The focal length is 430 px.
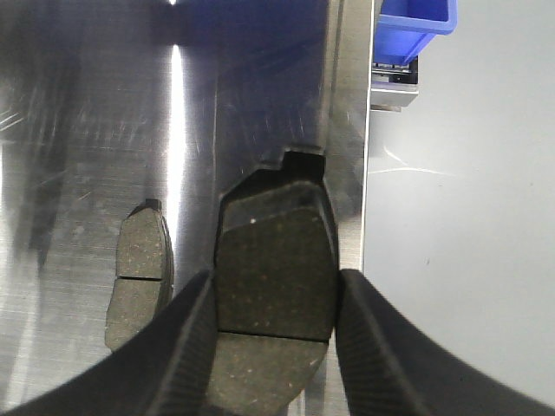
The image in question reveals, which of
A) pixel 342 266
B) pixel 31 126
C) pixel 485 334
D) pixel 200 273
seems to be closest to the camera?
pixel 200 273

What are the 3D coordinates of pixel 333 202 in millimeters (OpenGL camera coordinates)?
(40, -7, -311)

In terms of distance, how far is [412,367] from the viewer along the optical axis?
7.2 cm

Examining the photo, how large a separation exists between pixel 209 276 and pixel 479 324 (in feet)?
3.422

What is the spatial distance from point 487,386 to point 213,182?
0.880ft

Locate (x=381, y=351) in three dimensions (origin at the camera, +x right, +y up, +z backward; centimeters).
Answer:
(1.9, -2.9, -7.9)

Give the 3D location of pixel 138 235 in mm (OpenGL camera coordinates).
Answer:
(-99, -30, -305)

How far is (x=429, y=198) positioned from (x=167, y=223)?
2.817 feet

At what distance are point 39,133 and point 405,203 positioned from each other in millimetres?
866

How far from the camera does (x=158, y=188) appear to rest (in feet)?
1.054

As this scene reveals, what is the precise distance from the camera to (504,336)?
994 millimetres

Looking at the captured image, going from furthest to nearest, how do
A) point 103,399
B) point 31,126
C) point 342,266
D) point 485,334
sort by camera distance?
point 485,334
point 31,126
point 342,266
point 103,399

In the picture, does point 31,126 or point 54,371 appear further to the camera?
point 31,126

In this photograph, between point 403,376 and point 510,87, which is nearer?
point 403,376

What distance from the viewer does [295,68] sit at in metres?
0.341

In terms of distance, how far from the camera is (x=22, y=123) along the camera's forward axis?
0.341m

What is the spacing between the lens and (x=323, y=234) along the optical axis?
11.3 centimetres

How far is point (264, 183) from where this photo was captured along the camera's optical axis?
0.125 m

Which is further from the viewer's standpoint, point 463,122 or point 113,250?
point 463,122

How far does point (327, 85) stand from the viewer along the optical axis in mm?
334

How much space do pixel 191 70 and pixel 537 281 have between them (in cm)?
99.4

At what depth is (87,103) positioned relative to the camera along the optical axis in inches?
13.44
